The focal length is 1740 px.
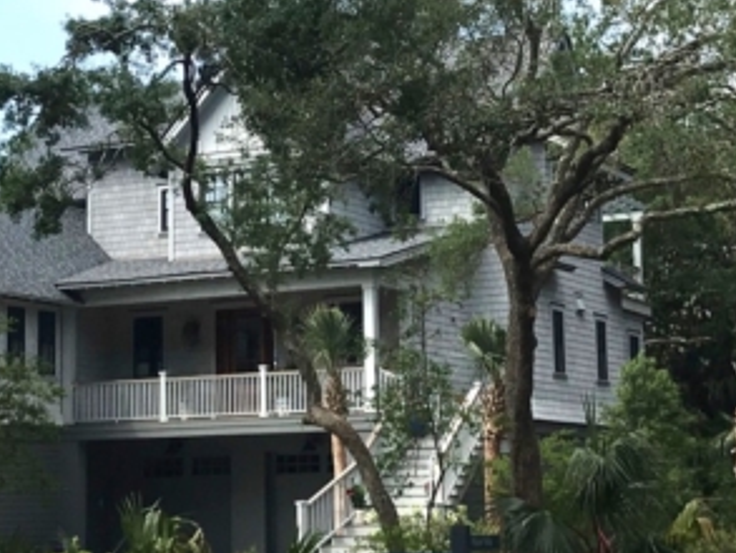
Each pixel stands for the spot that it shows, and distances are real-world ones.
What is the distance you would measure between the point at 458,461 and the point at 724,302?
21.2 meters

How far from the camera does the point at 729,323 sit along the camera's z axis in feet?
157

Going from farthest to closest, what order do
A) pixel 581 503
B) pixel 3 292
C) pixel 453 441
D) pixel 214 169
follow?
pixel 3 292 → pixel 453 441 → pixel 214 169 → pixel 581 503

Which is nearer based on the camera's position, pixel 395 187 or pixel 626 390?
pixel 395 187

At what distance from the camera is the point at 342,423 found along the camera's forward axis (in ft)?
71.0

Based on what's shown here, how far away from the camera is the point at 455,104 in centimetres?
1835

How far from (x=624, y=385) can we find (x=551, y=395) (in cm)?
146

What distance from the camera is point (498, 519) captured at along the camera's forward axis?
69.3 ft

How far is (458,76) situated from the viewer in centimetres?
1851

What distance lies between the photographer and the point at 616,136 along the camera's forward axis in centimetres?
1896

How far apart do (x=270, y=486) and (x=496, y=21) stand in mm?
17276

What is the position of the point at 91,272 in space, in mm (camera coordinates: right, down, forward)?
(-5526, -71, 34632)

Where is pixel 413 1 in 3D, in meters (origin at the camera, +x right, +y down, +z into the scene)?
(0.47, -2.87, 18.19)

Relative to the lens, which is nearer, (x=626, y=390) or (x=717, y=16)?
(x=717, y=16)

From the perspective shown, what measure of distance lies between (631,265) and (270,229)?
76.1 ft

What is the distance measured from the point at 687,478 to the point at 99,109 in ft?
51.3

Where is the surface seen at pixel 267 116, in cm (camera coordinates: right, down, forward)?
(-108, -171, 1864)

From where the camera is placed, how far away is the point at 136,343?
35.4 meters

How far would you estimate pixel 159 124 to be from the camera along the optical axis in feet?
65.9

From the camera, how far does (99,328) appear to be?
35.5 m

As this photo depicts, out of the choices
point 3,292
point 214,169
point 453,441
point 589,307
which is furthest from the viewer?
point 589,307

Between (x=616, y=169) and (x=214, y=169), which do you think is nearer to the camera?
(x=214, y=169)

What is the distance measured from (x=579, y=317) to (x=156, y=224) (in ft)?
29.9
